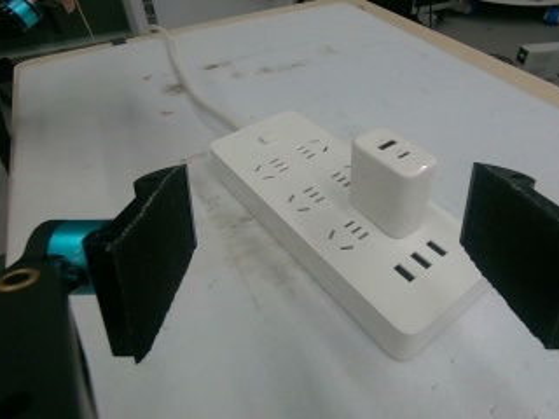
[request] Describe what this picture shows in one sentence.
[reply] A robot gripper with two black fingers is positioned over a white power strip with a charger plugged into it, on a smudged white tabletop.
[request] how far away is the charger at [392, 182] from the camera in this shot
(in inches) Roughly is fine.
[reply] 8 inches
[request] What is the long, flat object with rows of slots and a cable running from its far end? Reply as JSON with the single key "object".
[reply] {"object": "power strip"}
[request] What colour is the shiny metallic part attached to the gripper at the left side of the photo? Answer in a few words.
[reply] Metallic blue
